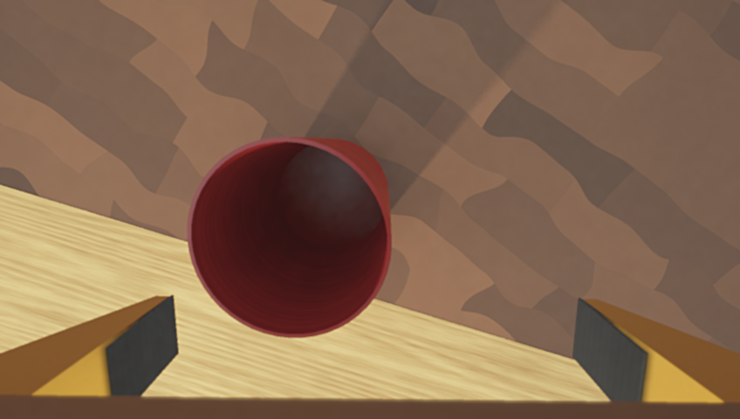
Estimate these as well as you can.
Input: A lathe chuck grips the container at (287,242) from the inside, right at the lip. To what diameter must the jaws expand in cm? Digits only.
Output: 6
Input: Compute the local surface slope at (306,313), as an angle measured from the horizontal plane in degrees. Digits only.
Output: 88
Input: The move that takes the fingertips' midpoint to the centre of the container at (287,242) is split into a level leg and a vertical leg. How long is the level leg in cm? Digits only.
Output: 3
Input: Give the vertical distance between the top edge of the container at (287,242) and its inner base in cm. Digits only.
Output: 9
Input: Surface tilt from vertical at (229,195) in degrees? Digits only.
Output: 2
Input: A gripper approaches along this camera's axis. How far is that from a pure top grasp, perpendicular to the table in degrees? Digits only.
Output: 12
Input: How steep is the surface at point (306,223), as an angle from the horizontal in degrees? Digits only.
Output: 0
